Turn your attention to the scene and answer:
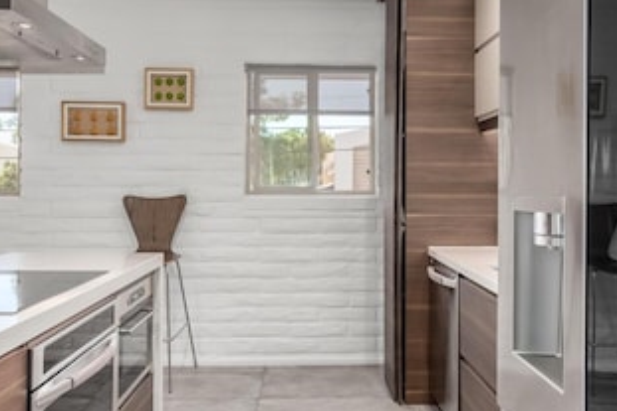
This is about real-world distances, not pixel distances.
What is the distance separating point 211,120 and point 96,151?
78cm

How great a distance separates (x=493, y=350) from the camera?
7.84ft

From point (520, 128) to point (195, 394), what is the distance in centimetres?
318

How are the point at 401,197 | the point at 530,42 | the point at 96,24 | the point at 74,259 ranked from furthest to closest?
the point at 96,24 → the point at 401,197 → the point at 74,259 → the point at 530,42

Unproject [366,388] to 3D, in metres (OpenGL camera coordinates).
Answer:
(0.35, -1.09, -3.88)

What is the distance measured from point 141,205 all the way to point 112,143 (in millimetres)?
470

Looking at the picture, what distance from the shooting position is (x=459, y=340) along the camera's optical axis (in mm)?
2956

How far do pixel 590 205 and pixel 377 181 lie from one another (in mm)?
3599

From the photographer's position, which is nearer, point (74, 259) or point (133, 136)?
point (74, 259)

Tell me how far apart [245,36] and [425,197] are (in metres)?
1.69

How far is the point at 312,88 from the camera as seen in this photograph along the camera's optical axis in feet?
14.4

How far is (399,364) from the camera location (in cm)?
355

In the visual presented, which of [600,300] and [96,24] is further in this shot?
[96,24]

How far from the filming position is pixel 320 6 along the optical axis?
428cm

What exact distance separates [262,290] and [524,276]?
11.0ft

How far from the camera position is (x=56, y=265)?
8.86 ft

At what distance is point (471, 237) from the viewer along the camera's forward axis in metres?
3.60

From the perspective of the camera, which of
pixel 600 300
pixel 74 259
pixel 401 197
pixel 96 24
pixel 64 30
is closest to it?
pixel 600 300

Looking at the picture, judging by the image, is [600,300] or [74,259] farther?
[74,259]

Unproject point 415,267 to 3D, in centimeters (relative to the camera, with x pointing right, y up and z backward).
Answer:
(61, -34, -362)

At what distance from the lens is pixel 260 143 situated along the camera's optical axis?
442 cm

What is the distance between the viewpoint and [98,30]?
169 inches

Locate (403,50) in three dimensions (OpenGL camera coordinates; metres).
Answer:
(0.53, 0.86, -3.50)
